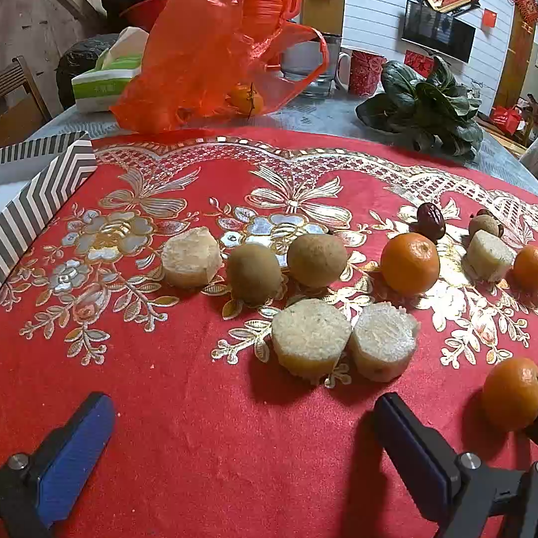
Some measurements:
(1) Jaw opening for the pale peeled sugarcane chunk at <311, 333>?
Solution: 2.9 cm.
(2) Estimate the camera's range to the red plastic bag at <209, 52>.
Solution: 19.5 cm.
